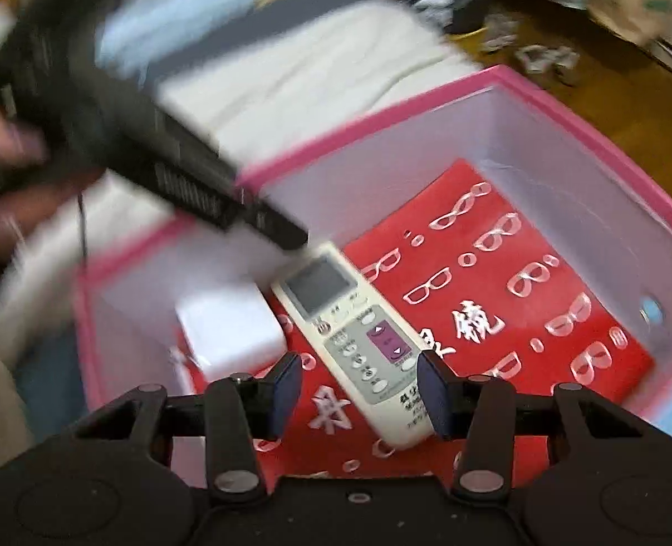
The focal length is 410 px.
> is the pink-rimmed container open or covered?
open at the top
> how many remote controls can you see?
there's one remote control.
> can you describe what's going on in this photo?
a gripper is held over an open container with a pink rim and pale sides. inside are a cream remote, a white blocky object and something flat and red printed with white glasses and chinese characters. another black device reaches in from the left, and there's pale fabric and a brown floor in the background.
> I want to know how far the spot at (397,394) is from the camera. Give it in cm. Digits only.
24.2
